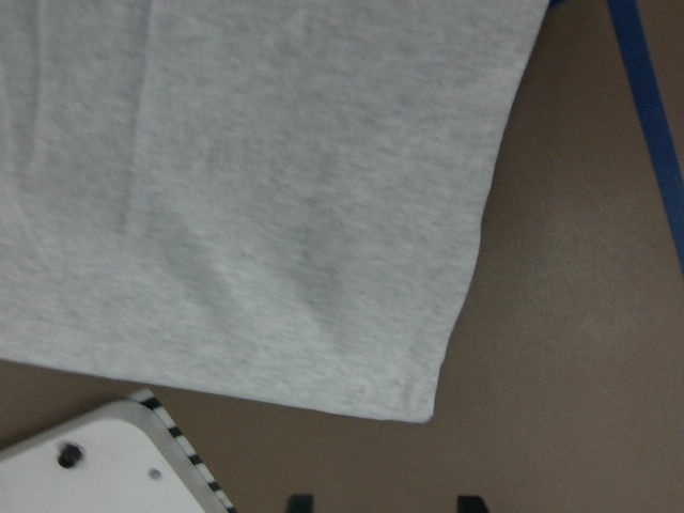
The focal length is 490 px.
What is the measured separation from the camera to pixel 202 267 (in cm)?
22.8

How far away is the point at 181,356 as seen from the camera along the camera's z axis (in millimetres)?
245

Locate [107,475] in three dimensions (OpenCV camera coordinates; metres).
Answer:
(-0.127, 0.118, 0.265)

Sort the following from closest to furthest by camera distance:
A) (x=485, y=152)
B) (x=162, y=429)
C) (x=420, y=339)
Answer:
(x=485, y=152)
(x=420, y=339)
(x=162, y=429)

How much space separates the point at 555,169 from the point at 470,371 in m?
0.10

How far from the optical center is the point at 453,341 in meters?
0.24

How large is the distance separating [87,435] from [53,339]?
5.5 cm

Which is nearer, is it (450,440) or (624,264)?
(624,264)

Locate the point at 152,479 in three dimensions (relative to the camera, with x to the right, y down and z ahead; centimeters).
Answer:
(-10.3, 12.1, 26.5)

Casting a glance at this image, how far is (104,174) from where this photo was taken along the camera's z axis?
0.708ft

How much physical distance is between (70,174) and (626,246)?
24.8cm

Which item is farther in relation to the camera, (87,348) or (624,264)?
(87,348)

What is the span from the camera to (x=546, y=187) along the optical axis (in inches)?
8.42

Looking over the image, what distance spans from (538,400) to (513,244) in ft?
0.27

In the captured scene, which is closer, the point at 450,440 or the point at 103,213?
the point at 103,213

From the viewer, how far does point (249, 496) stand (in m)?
0.27

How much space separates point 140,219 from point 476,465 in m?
0.21

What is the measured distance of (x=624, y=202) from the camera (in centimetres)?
21.3

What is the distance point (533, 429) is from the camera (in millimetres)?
249

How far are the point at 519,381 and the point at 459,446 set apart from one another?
48mm

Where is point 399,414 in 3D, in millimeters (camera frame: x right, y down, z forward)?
(28, 80, 249)

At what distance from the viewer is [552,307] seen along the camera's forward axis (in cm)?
23.0

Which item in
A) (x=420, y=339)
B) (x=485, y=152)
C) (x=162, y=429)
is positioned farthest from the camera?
(x=162, y=429)
